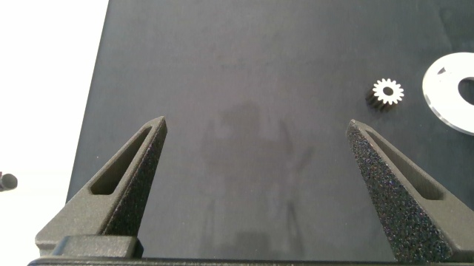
[request] For this image, determine the depth of the gear near (384, 96). (Unit: mm)
[reply] roughly 338mm
[request] Would you say the gear near (384, 96) is wider than 90mm?
[reply] nope
